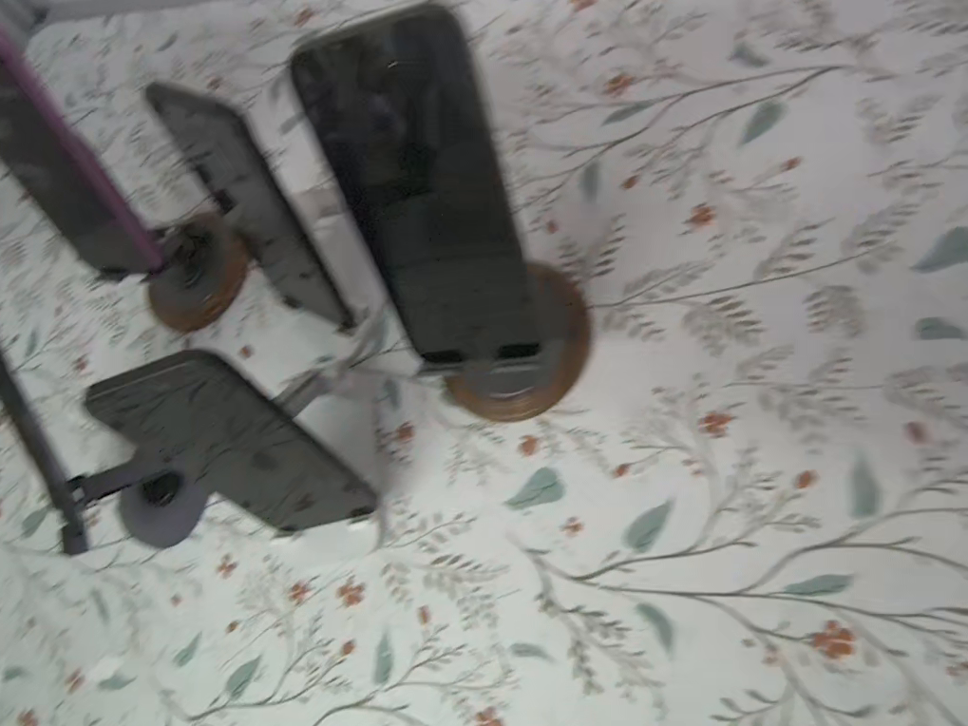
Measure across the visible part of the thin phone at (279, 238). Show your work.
Real size ≈ 14.5 cm
Opposite edges: (181, 88), (336, 325)
Apparent size = √((336 − 181)² + (325 − 88)²) = 283 px
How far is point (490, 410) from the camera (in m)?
0.364
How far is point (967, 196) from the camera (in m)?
0.308
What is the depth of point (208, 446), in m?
0.293
